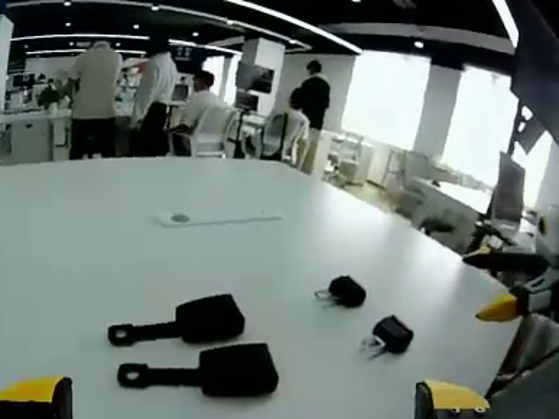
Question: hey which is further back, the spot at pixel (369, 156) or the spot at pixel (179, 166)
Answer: The spot at pixel (369, 156)

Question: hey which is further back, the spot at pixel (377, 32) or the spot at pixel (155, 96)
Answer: The spot at pixel (377, 32)

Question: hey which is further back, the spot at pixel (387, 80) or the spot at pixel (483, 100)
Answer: The spot at pixel (387, 80)

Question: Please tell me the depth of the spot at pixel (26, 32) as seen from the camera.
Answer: 11.2 ft

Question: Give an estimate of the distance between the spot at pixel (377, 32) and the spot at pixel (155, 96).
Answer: 12.7 ft

